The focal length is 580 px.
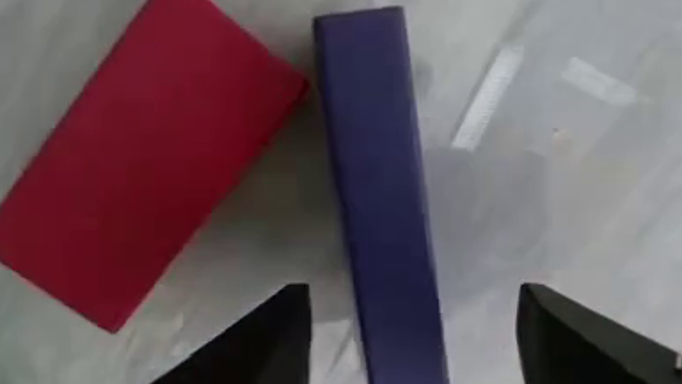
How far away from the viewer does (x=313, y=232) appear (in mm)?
124

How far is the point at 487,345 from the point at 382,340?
4.0cm

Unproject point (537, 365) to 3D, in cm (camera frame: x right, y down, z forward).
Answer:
(3.3, 2.9, 9.4)

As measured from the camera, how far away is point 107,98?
0.330ft

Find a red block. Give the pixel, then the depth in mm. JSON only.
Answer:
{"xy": [141, 168], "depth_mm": 103}

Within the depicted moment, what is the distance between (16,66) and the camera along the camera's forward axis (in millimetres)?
114

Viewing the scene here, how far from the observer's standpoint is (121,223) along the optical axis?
10.5 cm

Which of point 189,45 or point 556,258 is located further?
point 556,258

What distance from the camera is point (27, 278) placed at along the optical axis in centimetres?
10.4

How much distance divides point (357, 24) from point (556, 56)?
51 millimetres

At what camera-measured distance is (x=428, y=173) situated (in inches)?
4.90

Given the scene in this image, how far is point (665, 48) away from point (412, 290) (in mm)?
79

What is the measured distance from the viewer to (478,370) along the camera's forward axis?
13.2 centimetres

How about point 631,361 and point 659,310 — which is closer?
point 631,361

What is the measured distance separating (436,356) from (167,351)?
6.0cm

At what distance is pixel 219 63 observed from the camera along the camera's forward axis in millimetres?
102

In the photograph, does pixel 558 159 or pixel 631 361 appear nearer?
pixel 631 361

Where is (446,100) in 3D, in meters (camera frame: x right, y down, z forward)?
(0.022, -0.019, 0.122)
